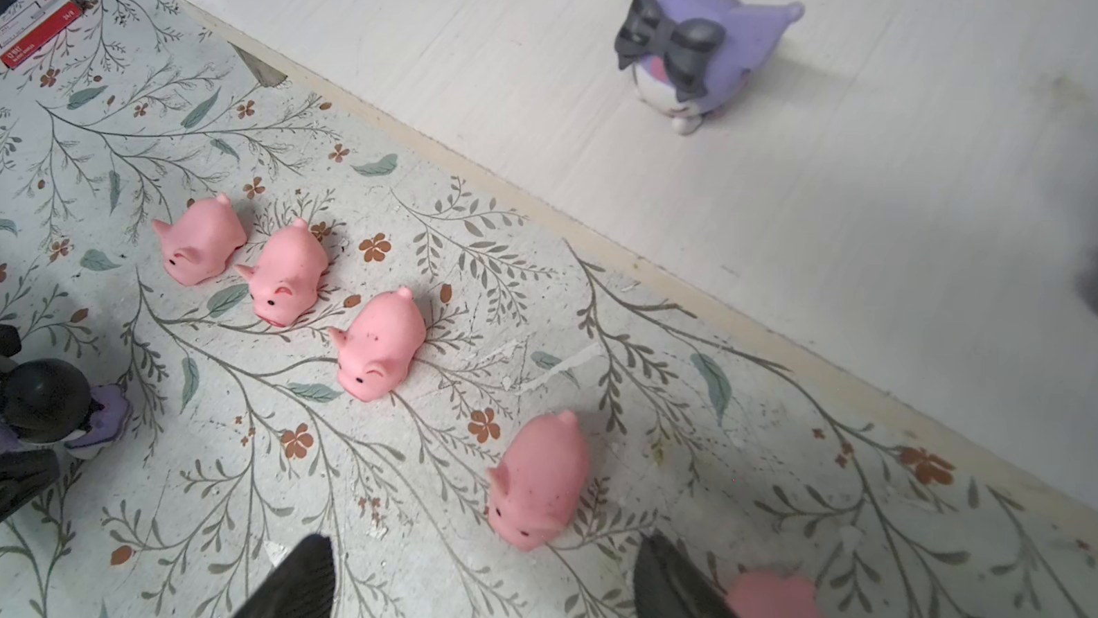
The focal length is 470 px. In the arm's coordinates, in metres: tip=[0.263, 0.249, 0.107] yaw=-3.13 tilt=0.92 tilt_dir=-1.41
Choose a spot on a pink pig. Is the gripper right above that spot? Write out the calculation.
Pink pig: at (539, 479)
Going straight down, the gripper lands at: (522, 546)
Error right in the image ≈ 0.007 m
Error up in the image ≈ 0.021 m
Image right, in the arm's axes = (cos(yaw), sin(yaw)) = (cos(-3.13), sin(-3.13)) = (-1.000, -0.012)
Image up, in the arm's axes = (-sin(yaw), cos(yaw)) = (0.012, -1.000)
Move = error right × image right + error up × image up = 0.007 × (-1.000, -0.012) + 0.021 × (0.012, -1.000) = (-0.007, -0.021) m
New position = tip + move = (0.263, 0.249) + (-0.007, -0.021) = (0.256, 0.228) m
Length of the move = √((-0.007)² + (-0.021)²) = 0.022 m
Lined up (within 0.02 m)? 0.022 ≥ 0.02, so no
